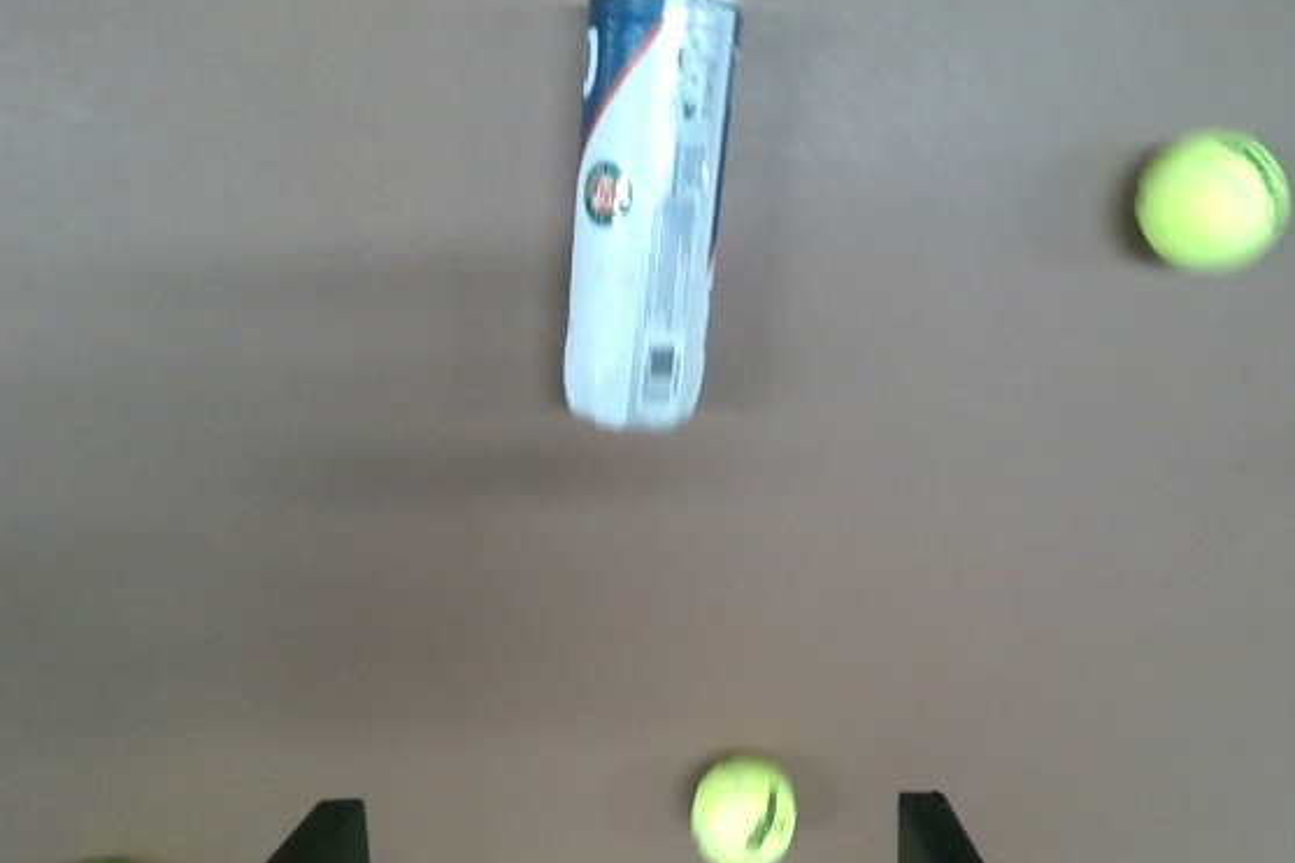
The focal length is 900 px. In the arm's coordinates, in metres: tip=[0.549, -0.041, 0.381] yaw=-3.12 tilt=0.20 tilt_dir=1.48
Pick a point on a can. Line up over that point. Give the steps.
Can: pixel (666, 36)
Where the gripper would land: (679, 402)
Error right in the image ~ -0.002 m
Error up in the image ~ 0.173 m
Image right, in the arm's axes = (cos(yaw), sin(yaw)) = (cos(-3.12), sin(-3.12)) = (-1.000, -0.022)
Image up, in the arm's axes = (-sin(yaw), cos(yaw)) = (0.022, -1.000)
Move = error right * image right + error up * image up = -0.002 * (-1.000, -0.022) + 0.173 * (0.022, -1.000) = (0.006, -0.173) m
Goal = tip + move = (0.549, -0.041) + (0.006, -0.173) = (0.555, -0.214) m
Distance to move = sqrt(0.006**2 + (-0.173)**2) = 0.173 m
Lined up before moving (within 0.02 m)? 0.173 >= 0.02, so no
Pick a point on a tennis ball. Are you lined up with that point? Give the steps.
Tennis ball: pixel (1212, 208)
Where the gripper would land: (679, 402)
Error right in the image ~ 0.268 m
Error up in the image ~ 0.094 m
Image right, in the arm's axes = (cos(yaw), sin(yaw)) = (cos(-3.12), sin(-3.12)) = (-1.000, -0.022)
Image up, in the arm's axes = (-sin(yaw), cos(yaw)) = (0.022, -1.000)
Move = error right * image right + error up * image up = 0.268 * (-1.000, -0.022) + 0.094 * (0.022, -1.000) = (-0.266, -0.100) m
Goal = tip + move = (0.549, -0.041) + (-0.266, -0.100) = (0.283, -0.141) m
Distance to move = sqrt((-0.266)**2 + (-0.100)**2) = 0.284 m
Lined up (within 0.02 m)? 0.284 >= 0.02, so no
